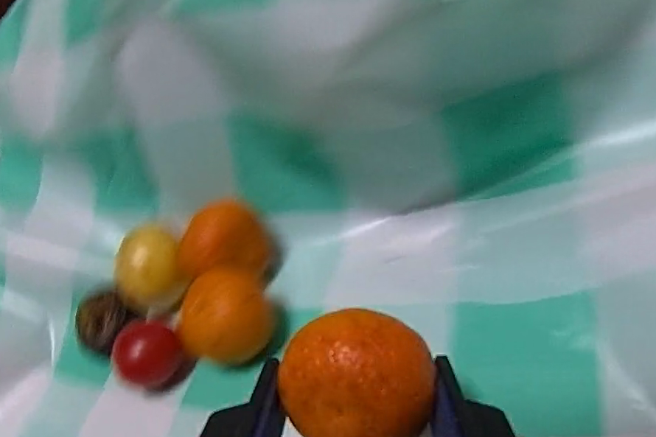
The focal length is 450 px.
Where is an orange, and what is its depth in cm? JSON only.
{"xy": [354, 374], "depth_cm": 9.1}
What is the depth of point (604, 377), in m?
0.131
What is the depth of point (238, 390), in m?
0.180
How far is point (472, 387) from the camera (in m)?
0.149
